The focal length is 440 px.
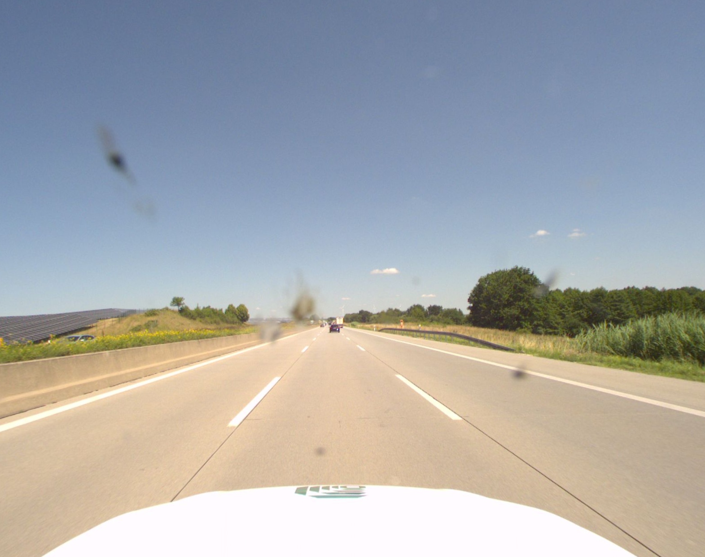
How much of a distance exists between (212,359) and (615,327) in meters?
19.2

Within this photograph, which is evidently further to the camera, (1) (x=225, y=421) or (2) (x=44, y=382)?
(2) (x=44, y=382)

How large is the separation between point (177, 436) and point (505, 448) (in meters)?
4.24

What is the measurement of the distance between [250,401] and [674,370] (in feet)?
38.5

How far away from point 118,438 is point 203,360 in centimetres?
1339

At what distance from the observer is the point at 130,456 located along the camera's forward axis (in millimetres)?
4737

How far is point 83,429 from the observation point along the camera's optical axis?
6.06 m

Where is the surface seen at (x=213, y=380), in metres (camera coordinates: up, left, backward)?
(-2.77, 3.86, -11.53)

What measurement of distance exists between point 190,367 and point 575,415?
1255 cm

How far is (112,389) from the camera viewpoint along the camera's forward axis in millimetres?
10051

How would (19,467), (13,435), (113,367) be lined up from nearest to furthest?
(19,467)
(13,435)
(113,367)

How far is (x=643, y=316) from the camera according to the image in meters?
19.9

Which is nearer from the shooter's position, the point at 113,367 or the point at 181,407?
the point at 181,407

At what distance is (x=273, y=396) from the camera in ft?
29.4

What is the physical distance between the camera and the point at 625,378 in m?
11.2

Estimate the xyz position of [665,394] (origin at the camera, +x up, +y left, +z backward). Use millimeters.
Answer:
(-2292, -6174, -8891)

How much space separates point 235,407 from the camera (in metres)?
7.66

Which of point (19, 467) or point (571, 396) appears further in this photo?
point (571, 396)

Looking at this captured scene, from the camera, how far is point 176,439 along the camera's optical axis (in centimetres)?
549

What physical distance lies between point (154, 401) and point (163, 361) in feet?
21.6

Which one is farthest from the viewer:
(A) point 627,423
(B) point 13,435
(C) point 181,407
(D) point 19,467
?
(C) point 181,407

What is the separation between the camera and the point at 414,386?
34.5ft

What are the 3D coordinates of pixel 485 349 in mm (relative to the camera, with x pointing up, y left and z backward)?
(-3771, -6915, -23268)
